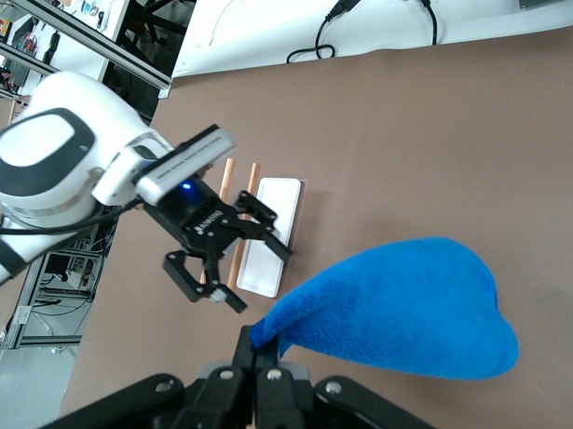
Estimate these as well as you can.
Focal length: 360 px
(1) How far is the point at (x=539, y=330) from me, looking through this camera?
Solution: 44.5 centimeters
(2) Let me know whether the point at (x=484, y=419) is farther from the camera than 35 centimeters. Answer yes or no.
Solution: yes
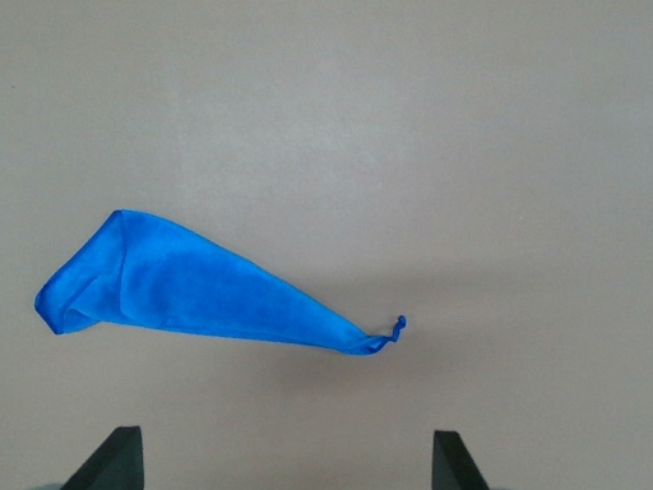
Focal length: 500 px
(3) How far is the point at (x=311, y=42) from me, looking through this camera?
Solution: 51.1 centimeters
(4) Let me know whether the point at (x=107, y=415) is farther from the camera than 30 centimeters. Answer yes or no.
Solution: yes
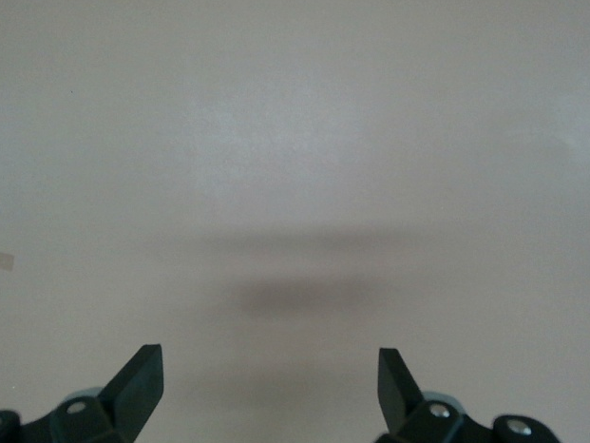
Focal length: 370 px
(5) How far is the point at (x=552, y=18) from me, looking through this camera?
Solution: 51.1 centimeters
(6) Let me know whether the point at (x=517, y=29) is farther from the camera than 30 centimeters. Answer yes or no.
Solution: yes
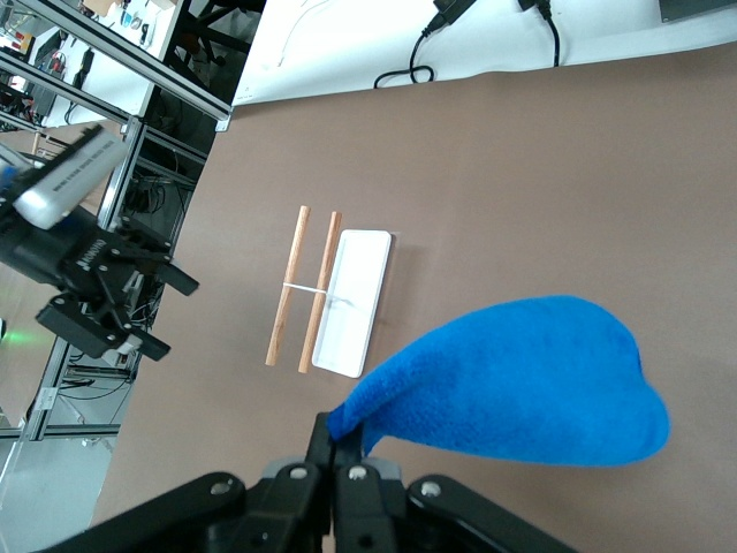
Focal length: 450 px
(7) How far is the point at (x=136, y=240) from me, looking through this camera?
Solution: 46.1 centimeters
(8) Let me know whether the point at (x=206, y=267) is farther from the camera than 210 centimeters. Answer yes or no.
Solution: no
